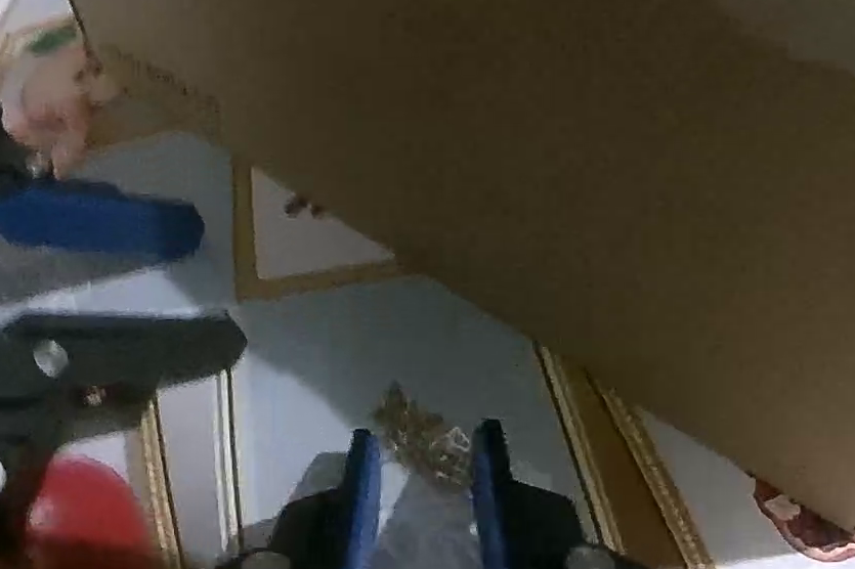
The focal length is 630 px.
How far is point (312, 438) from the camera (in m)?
0.14
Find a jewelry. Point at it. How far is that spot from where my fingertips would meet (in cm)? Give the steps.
Where the fingertips would meet: at (425, 468), depth ≈ 12.9 cm
Jewelry: at (424, 433), depth ≈ 13.8 cm
Forward = object depth - fingertip depth = 13.8 - 12.9 = 0.9 cm
Right of the fingertips ≈ 0.0 cm
Down from the fingertips ≈ -0.6 cm
Distance = √(forward² + right² + down²) = √(0.9² + 0.0² + (-0.6)²) = 1.1 cm
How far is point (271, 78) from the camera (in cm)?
14.1
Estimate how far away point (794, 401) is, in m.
0.10
